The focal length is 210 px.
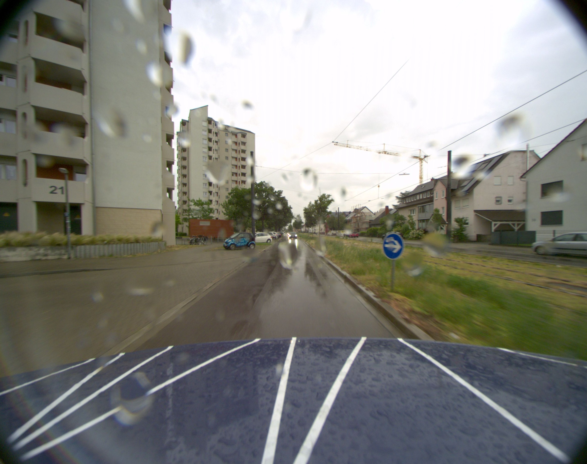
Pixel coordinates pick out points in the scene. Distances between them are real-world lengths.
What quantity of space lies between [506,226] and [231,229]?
42484 mm

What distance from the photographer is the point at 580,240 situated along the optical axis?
11.5 meters

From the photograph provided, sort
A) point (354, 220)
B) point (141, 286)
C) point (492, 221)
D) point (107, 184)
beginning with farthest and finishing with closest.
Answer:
point (354, 220)
point (492, 221)
point (107, 184)
point (141, 286)

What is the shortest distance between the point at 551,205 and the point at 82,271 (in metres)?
35.8

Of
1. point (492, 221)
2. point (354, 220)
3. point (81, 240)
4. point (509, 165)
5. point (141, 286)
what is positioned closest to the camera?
point (141, 286)

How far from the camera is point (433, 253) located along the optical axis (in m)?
15.2

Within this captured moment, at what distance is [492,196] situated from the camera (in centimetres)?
2799

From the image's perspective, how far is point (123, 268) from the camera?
9372mm

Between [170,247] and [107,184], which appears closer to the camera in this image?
[107,184]

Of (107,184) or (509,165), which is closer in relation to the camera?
(107,184)

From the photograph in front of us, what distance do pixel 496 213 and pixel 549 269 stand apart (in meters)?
25.4

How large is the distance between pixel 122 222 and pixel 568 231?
123 ft

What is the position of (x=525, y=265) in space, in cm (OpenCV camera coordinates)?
(1075, 146, 960)

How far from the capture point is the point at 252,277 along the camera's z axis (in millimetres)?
7641

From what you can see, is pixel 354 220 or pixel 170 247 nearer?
pixel 170 247

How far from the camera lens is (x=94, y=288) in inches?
236

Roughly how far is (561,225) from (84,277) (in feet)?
114

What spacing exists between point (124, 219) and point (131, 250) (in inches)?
148

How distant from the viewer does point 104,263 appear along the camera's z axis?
35.2ft

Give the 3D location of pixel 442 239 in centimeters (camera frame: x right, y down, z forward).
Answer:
(2167, 78, 3016)

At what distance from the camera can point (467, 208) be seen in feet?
95.9

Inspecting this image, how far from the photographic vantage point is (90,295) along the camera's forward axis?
17.8ft

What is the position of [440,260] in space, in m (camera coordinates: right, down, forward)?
(8.65, 1.53, 12.23)
